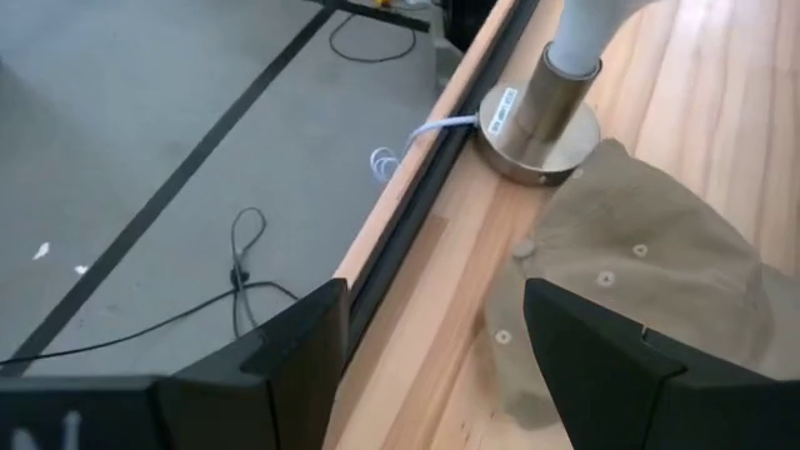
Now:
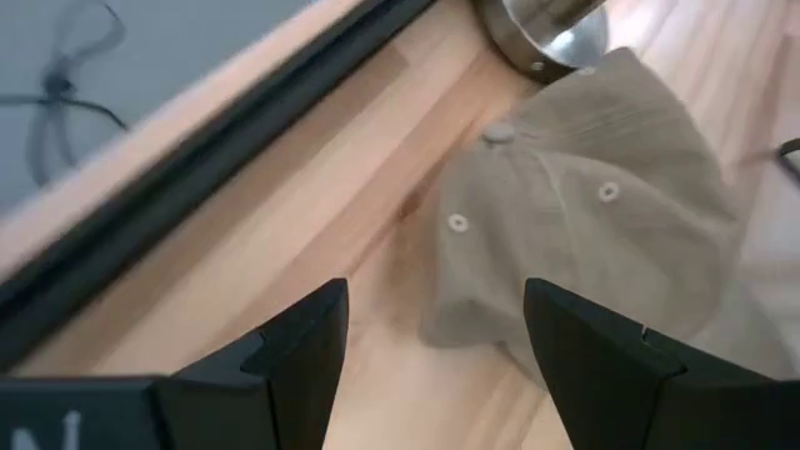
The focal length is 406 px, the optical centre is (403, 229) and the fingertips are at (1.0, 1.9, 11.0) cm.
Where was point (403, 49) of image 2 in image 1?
[440, 211]
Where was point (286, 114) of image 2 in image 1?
[381, 287]
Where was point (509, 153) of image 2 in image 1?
[534, 262]
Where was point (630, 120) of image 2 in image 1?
[625, 201]
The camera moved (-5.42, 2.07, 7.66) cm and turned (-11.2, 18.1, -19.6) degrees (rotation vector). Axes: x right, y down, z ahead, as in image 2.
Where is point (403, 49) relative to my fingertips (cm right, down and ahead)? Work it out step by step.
Same point in image 1: (440, 211)
Lens distortion: small
Corrected for the turn = (440, 211) rotated by (11.2, -18.1, 19.6) degrees = (330, 121)
Shift in x = 330 − 403 = -73 px
Pixels from centre = 330 − 403 = -73 px
Depth = (focal length × move right − pixels from centre × move ahead) / shift = (406 × (-5.42) − (-73) × 7.66) / (-73) = (-2200.52 − (-559.18)) / (-73) = -1641.34 / (-73) = 22.5 cm
Right of the camera = (x − centre x) × depth / focal length = (403 − 403) × 22.5 / 406 = 0.0 cm
Down from the camera = (y − centre y) × depth / focal length = (49 − 229) × 22.5 / 406 = -10.0 cm
Offset = (right, down, depth) − fingertips = (0.0, -10.0, 22.5) − (1.0, 1.9, 11.0) = (-1.0, -11.9, 11.5) cm
Would the fingertips close on that exact spot? no
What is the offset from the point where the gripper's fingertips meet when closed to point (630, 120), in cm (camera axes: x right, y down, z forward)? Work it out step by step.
Same point in image 1: (625, 201)
Lens distortion: small
Corrected for the turn = (625, 201) rotated by (11.2, -18.1, 19.6) degrees = (492, 177)
Shift in x = 492 − 630 = -138 px
Pixels from centre = 492 − 403 = 89 px
Depth = (focal length × move right − pixels from centre × move ahead) / shift = (406 × (-5.42) − 89 × 7.66) / (-138) = (-2200.52 − 681.74) / (-138) = -2882.26 / (-138) = 20.9 cm
Right of the camera = (x − centre x) × depth / focal length = (630 − 403) × 20.9 / 406 = 11.7 cm
Down from the camera = (y − centre y) × depth / focal length = (120 − 229) × 20.9 / 406 = -5.6 cm
Offset = (right, down, depth) − fingertips = (11.7, -5.6, 20.9) − (1.0, 1.9, 11.0) = (10.7, -7.5, 9.9) cm
Would the fingertips close on that exact spot? no
